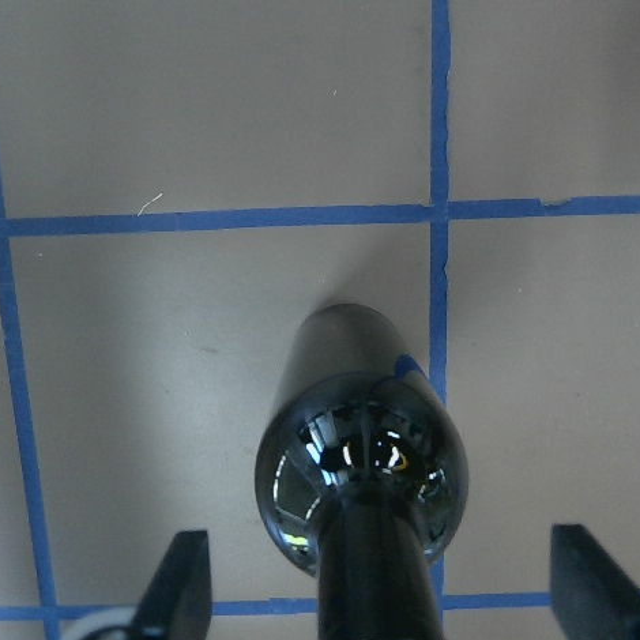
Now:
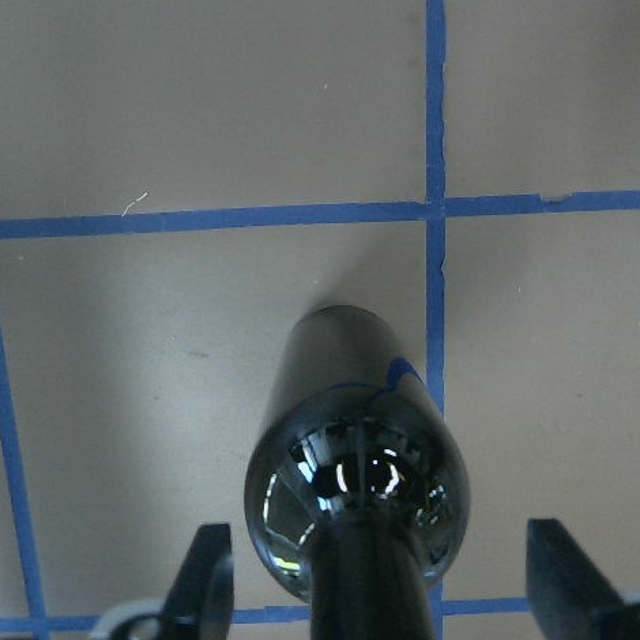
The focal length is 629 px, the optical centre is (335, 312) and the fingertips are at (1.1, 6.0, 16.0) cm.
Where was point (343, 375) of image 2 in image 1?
[349, 364]
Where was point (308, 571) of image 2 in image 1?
[315, 544]
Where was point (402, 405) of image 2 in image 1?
[405, 391]
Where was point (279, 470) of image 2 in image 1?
[288, 451]
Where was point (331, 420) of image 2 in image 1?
[337, 403]
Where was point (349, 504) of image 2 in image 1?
[353, 478]
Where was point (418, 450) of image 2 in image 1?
[420, 432]
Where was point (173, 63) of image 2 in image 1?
[188, 68]
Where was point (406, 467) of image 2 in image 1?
[408, 449]
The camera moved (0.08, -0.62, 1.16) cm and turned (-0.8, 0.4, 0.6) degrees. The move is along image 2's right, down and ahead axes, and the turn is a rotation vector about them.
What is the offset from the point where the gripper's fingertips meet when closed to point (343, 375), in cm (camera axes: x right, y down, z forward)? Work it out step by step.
In image 1: (349, 364)
Lens distortion: small
With the camera's turn undone = (349, 364) rotated by (0.8, -0.4, -0.6) degrees = (345, 355)
Parallax in y = 355 - 375 = -20 px
Pixels from centre = 355 - 312 = 43 px
Depth = (focal length * move down - pixels from centre * move ahead) / parallax = (629 * (-0.62) - 43 * 1.16) / (-20) = (-389.98 - 49.88) / (-20) = -439.86 / (-20) = 22.0 cm
Right of the camera = (x - centre x) * depth / focal length = (343 - 335) * 22.0 / 629 = 0.3 cm
Down from the camera = (y - centre y) * depth / focal length = (375 - 312) * 22.0 / 629 = 2.2 cm
From the fingertips = (right, down, depth) - fingertips = (0.3, 2.2, 22.0) - (1.1, 6.0, 16.0) = (-0.8, -3.8, 6.0) cm
Would closing now pinch that exact spot? no
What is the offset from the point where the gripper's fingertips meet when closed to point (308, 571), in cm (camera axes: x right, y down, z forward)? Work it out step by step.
In image 1: (315, 544)
Lens distortion: small
With the camera's turn undone = (315, 544) rotated by (0.8, -0.4, -0.6) degrees = (313, 534)
Parallax in y = 534 - 571 = -37 px
Pixels from centre = 534 - 312 = 222 px
Depth = (focal length * move down - pixels from centre * move ahead) / parallax = (629 * (-0.62) - 222 * 1.16) / (-37) = (-389.98 - 257.52) / (-37) = -647.5 / (-37) = 17.5 cm
Right of the camera = (x - centre x) * depth / focal length = (308 - 335) * 17.5 / 629 = -0.8 cm
Down from the camera = (y - centre y) * depth / focal length = (571 - 312) * 17.5 / 629 = 7.2 cm
From the fingertips = (right, down, depth) - fingertips = (-0.8, 7.2, 17.5) - (1.1, 6.0, 16.0) = (-1.9, 1.2, 1.5) cm
Would closing now pinch that exact spot? maybe
